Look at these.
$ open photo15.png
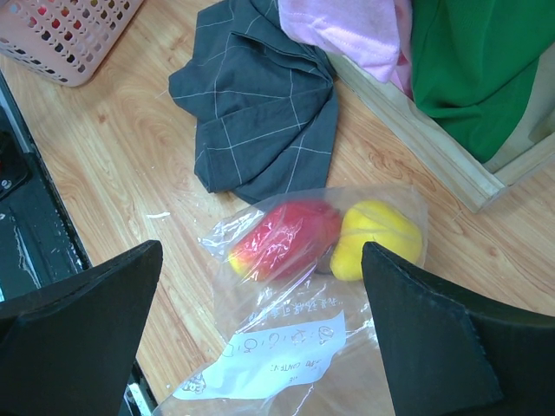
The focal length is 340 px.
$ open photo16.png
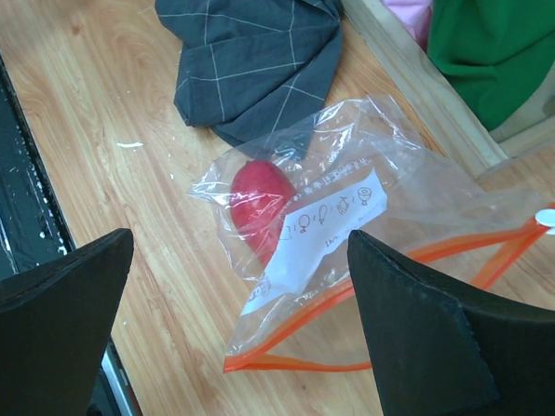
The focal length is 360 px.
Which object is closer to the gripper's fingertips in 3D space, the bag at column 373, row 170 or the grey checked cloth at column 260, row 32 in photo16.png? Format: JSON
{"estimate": "bag"}
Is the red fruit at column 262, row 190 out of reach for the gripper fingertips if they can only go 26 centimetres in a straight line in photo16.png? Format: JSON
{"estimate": false}
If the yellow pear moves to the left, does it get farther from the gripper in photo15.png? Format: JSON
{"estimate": false}
